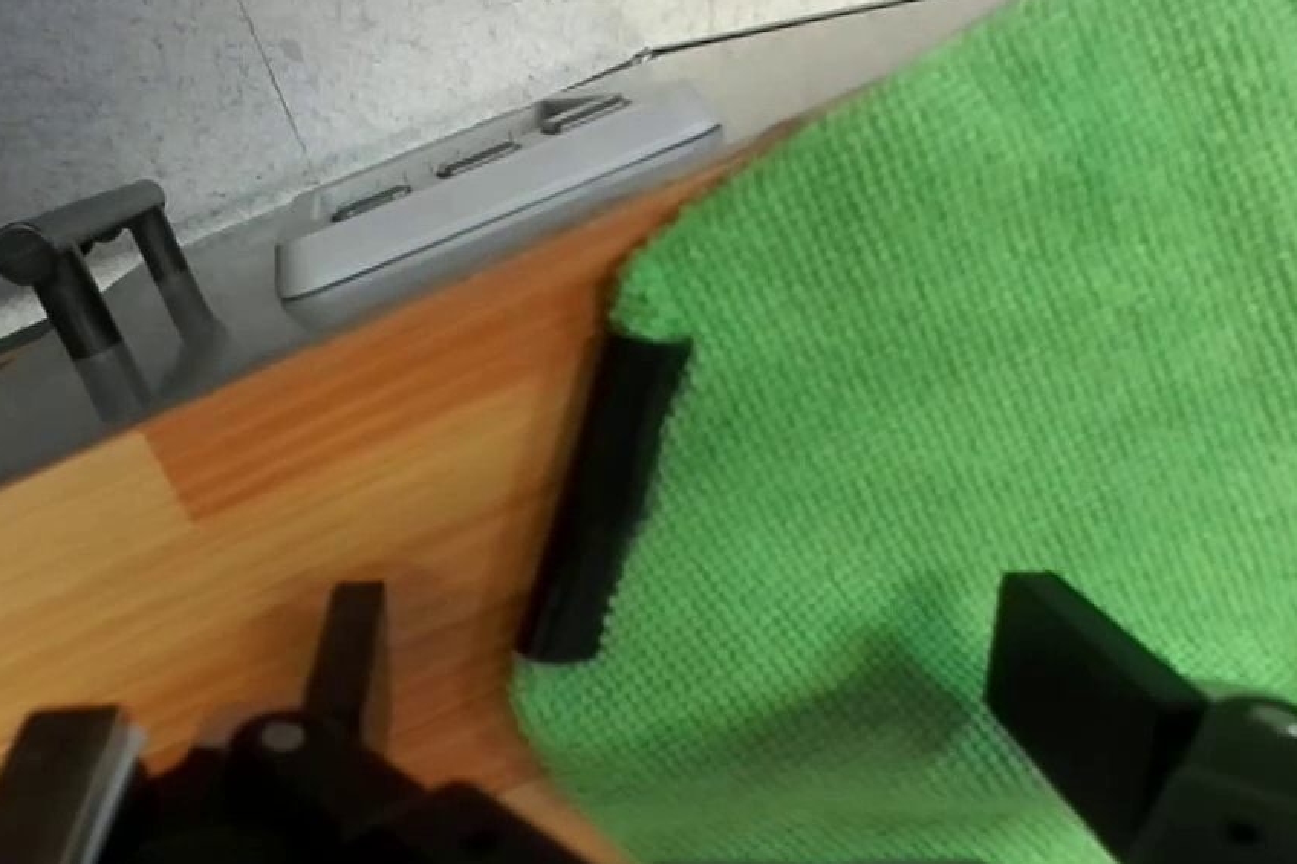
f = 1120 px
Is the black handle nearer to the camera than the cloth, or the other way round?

The cloth

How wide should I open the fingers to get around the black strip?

Approximately 0.5 in

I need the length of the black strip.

Approximately 2.0 in

